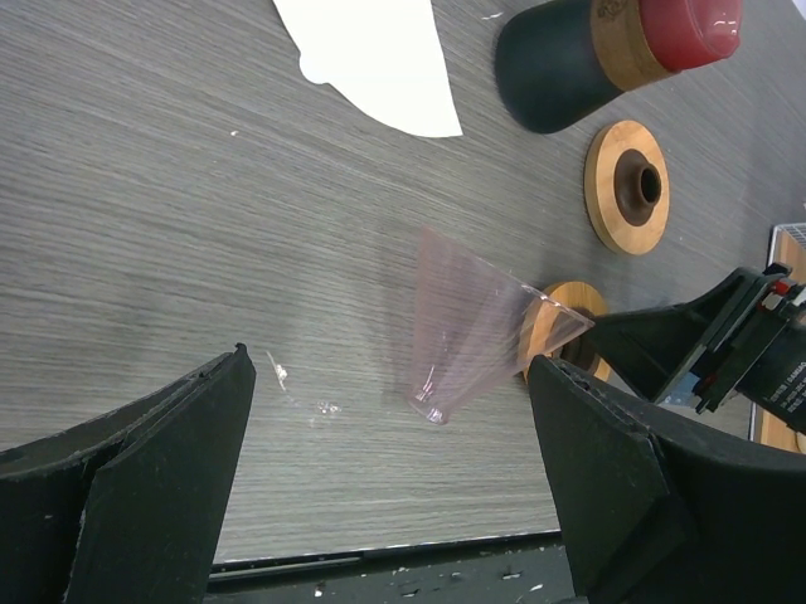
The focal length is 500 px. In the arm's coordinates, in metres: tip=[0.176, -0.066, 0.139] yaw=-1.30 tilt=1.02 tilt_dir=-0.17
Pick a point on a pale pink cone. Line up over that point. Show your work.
Pale pink cone: pixel (469, 325)
Where the gripper would land: (251, 341)
Gap right in the image ≈ 0.148 m
Gap up in the image ≈ 0.005 m
Image right, in the arm's axes = (cos(yaw), sin(yaw)) = (cos(-1.30), sin(-1.30)) = (0.267, -0.964)
Image up, in the arm's axes = (-sin(yaw), cos(yaw)) = (0.964, 0.267)
Move = gap right · image right + gap up · image up = 0.148 · (0.267, -0.964) + 0.005 · (0.964, 0.267) = (0.044, -0.141) m
Target = tip + move = (0.176, -0.066) + (0.044, -0.141) = (0.220, -0.207) m
Distance to move = √(0.044² + (-0.141)²) = 0.148 m
Lined up before the move (within 0.02 m)? 0.148 ≥ 0.02, so no
